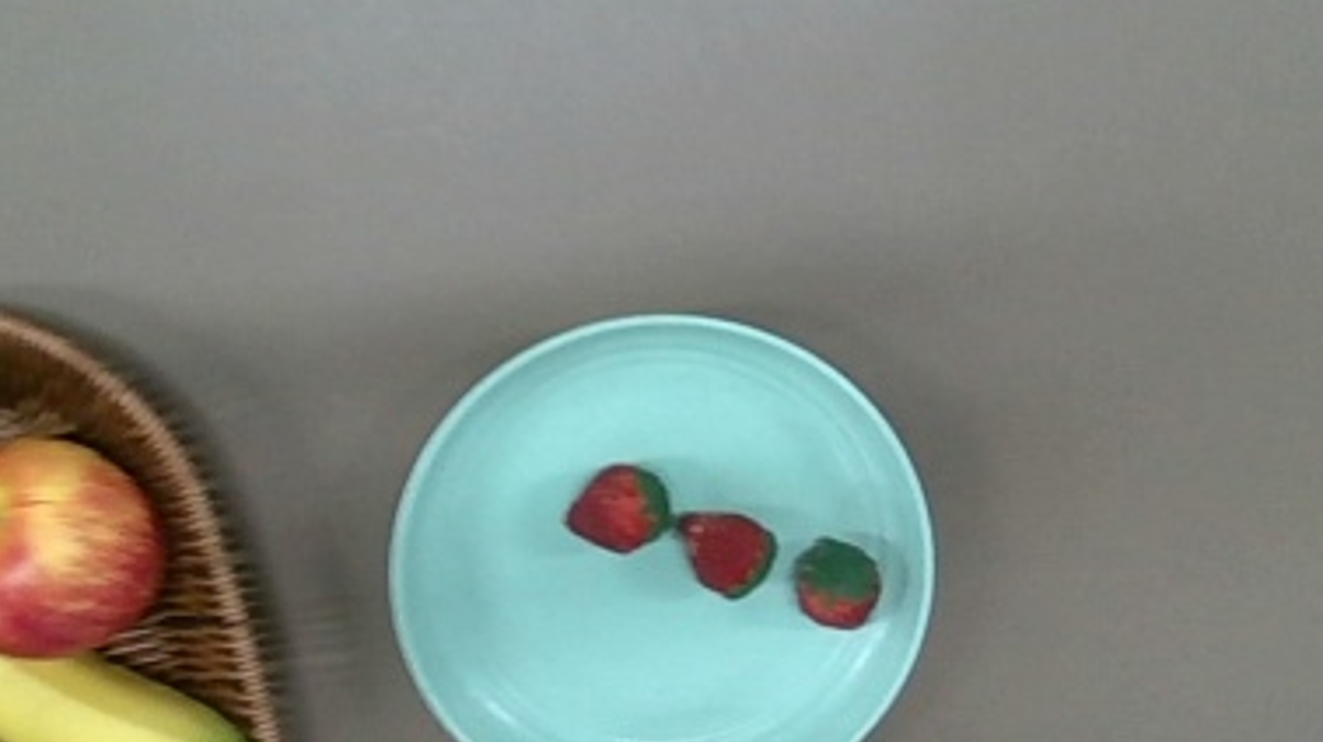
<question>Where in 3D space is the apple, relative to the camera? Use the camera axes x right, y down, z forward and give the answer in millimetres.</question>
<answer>(-188, 41, 435)</answer>
